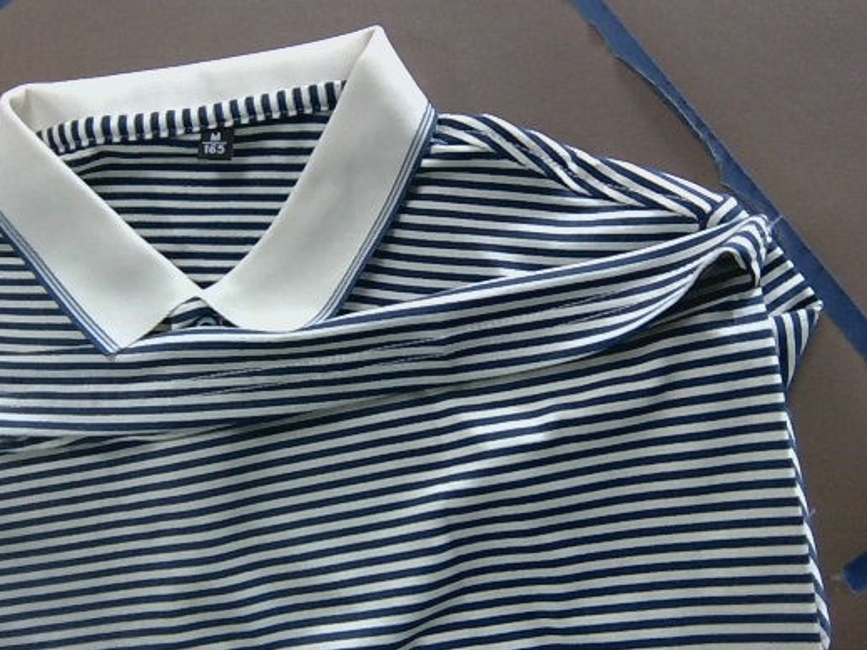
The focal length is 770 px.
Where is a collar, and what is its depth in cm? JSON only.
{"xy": [106, 276], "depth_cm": 30.4}
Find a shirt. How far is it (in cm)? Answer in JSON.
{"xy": [314, 401], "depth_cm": 29.0}
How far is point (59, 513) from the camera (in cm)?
30.4
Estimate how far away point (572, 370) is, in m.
0.28
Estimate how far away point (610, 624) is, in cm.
27.4
